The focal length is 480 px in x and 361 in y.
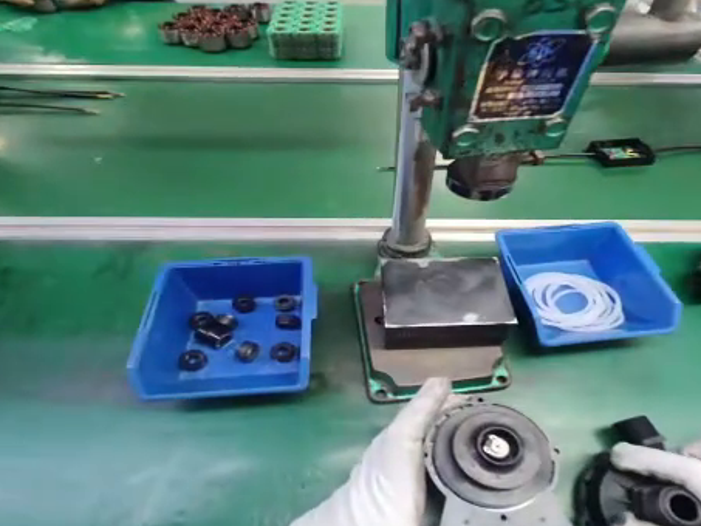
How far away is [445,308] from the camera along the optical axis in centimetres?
34.5

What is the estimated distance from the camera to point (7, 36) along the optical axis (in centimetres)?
88.8

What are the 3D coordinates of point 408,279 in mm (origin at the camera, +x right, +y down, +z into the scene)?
(45, 15, 366)

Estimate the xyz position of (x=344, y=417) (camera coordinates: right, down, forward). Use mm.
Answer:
(-2, 148, 376)

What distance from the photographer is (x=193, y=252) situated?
0.500 m

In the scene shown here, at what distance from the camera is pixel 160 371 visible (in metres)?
0.389

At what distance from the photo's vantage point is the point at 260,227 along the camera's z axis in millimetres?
537

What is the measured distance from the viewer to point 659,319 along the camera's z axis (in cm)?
38.5

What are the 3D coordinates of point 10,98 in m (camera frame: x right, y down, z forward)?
(-0.499, -0.324, 0.726)

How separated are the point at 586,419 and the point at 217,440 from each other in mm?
276

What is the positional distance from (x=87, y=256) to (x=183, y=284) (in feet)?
0.474

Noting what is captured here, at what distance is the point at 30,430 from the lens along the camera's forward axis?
399mm

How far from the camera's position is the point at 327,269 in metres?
0.469

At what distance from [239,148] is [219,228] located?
9.10 inches

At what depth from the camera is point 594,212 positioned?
2.191 ft

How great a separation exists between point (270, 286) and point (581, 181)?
0.479 meters
